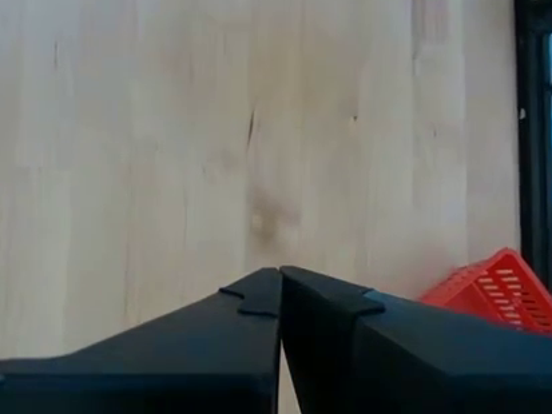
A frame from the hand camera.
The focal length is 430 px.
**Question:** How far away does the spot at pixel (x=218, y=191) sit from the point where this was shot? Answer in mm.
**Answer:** 359

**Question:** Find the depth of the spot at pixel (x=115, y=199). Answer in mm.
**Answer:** 344

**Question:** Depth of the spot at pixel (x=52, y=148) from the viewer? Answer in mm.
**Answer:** 339

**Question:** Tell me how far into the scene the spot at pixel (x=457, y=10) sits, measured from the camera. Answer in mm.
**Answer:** 409

